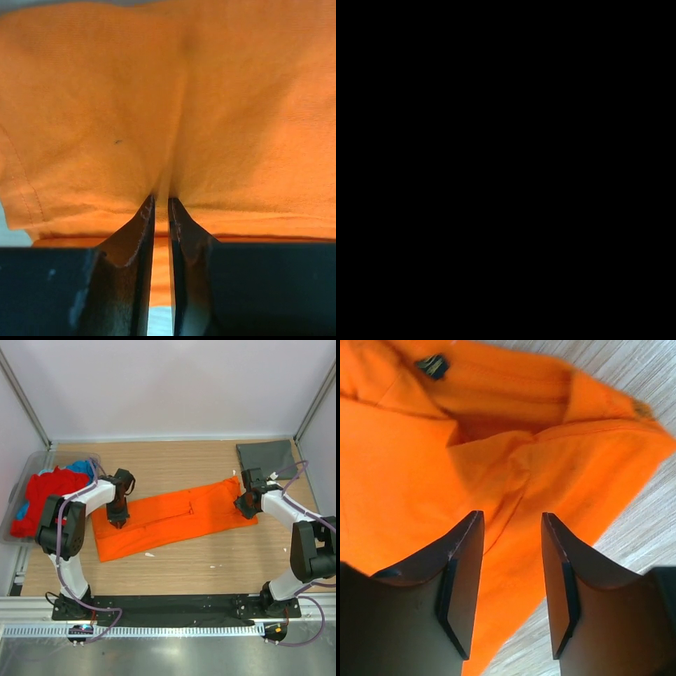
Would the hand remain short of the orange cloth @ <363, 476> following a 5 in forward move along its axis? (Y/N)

N

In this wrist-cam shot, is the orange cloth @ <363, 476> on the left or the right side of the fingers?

left

